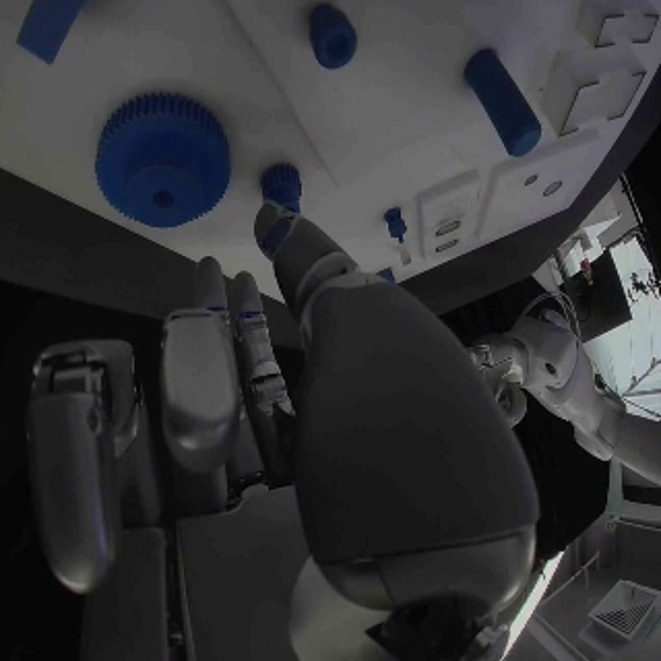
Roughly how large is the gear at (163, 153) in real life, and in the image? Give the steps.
True size ≈ 5.1 cm
Opposite edges: (163, 93), (163, 228)
Size in the image = 228 - 93 = 135 px
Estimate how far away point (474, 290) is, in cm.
55.3
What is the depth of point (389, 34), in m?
0.078
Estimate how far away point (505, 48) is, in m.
0.083
